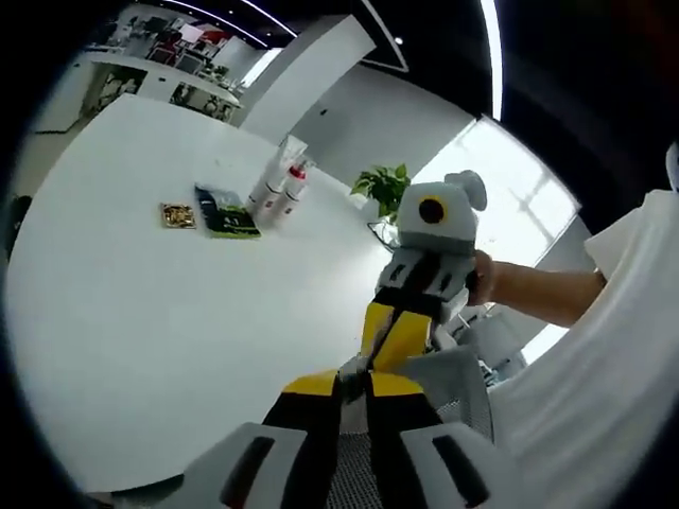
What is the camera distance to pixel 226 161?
1.727ft

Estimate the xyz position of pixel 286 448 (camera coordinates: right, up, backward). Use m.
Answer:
(-0.018, -0.050, -0.046)

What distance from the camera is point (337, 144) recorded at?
2924mm

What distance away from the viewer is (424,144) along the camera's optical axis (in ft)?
7.944

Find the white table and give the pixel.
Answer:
(159, 318)

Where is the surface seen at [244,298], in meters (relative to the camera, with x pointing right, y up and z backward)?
(-0.146, -0.042, -0.283)

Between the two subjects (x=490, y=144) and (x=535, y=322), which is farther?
(x=490, y=144)

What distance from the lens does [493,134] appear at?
200.1 centimetres

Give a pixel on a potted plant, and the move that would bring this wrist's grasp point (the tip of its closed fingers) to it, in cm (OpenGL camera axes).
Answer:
(386, 189), offset (19.4, 46.9, -100.3)

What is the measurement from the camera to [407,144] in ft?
8.243

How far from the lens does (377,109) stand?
2.646m

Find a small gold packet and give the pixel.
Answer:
[177, 215]

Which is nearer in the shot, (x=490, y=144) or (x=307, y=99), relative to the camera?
(x=490, y=144)

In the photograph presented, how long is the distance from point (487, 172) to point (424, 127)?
0.996 m

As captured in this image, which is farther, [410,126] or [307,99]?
[410,126]

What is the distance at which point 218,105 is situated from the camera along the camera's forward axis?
2.978m

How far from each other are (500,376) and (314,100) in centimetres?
378.8

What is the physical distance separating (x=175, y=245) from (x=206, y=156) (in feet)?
1.258

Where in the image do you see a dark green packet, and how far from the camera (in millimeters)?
[226,212], 371 millimeters

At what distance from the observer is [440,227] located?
0.181 m

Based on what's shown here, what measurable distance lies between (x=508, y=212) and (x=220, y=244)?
268.0 centimetres
